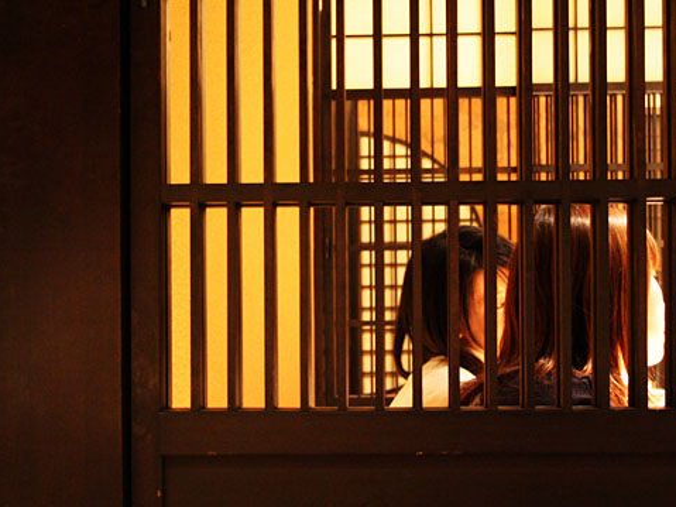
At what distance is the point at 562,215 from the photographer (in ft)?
2.48

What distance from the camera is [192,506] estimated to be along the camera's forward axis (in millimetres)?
761

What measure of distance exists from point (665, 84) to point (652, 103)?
214 centimetres

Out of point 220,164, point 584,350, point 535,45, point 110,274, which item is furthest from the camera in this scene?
point 535,45

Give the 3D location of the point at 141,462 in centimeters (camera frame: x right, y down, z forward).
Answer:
(-17, 18, 76)

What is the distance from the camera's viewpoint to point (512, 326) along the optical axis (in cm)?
107

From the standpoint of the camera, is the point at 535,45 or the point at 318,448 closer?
the point at 318,448

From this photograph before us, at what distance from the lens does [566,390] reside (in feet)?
2.48

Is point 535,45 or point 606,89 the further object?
point 535,45

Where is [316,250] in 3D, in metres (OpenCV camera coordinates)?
(-0.02, 0.00, 0.83)

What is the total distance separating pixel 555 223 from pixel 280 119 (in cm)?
203

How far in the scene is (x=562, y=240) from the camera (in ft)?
2.48

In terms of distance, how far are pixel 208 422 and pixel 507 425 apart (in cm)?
26

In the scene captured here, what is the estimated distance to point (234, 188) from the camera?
751mm

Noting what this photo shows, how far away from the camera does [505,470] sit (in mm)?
757

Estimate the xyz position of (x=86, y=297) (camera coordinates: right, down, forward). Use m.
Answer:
(-0.21, 0.04, 0.73)

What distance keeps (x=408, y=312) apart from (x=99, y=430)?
1.59 feet

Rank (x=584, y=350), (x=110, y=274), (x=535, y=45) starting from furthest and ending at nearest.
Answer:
(x=535, y=45) > (x=584, y=350) > (x=110, y=274)

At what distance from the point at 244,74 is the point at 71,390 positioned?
1.85 metres

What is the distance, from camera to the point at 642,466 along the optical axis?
0.76 m

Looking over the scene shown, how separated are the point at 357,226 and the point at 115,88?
2.18 metres

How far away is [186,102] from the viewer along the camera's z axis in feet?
5.97

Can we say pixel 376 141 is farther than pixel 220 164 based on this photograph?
No
